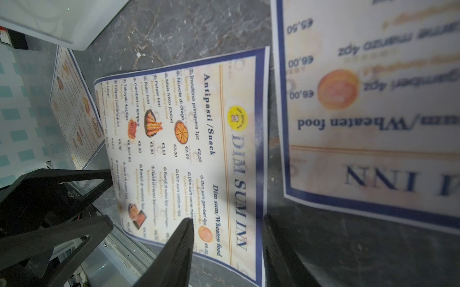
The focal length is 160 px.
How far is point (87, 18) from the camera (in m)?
0.134
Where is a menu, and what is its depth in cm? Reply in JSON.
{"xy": [368, 58], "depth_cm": 5.6}
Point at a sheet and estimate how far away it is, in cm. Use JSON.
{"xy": [72, 105], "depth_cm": 24.7}
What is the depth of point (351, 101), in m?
0.061
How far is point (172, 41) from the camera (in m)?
0.106
